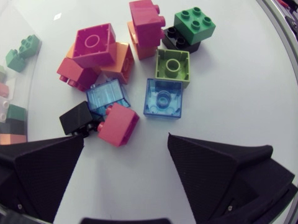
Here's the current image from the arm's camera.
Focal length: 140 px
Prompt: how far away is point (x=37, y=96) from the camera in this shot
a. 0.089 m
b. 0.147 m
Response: b

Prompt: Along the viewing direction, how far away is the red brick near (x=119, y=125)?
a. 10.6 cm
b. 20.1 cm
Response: a

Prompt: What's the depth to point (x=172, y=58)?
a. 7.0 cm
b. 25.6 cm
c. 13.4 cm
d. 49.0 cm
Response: c

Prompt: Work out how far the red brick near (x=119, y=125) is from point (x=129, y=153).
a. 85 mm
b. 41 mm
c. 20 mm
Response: b

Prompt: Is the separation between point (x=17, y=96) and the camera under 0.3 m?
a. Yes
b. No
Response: a

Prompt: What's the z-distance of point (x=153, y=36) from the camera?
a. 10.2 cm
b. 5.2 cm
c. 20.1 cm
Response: a

